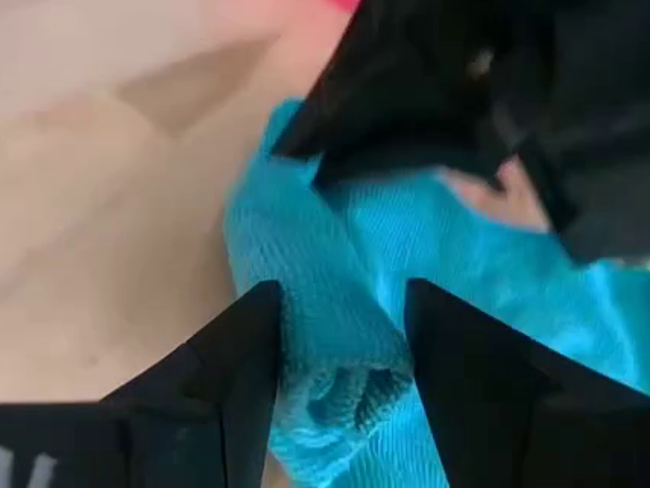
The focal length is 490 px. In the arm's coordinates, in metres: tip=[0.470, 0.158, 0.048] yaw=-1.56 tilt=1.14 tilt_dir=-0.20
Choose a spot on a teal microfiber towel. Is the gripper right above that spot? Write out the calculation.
Teal microfiber towel: pixel (351, 440)
Where the gripper would land: (350, 299)
Gap right in the image: about 0.011 m
Gap up in the image: about -0.023 m
Image right, in the arm's axes = (cos(yaw), sin(yaw)) = (cos(-1.56), sin(-1.56)) = (0.011, -1.000)
Image up, in the arm's axes = (-sin(yaw), cos(yaw)) = (1.000, 0.011)
Move = gap right * image right + gap up * image up = 0.011 * (0.011, -1.000) + (-0.023) * (1.000, 0.011) = (-0.023, -0.011) m
Target = tip + move = (0.470, 0.158) + (-0.023, -0.011) = (0.447, 0.147) m
Distance to move = sqrt((-0.023)^2 + (-0.011)^2) = 0.025 m
Lined up (within 0.02 m)? 0.025 >= 0.02, so no
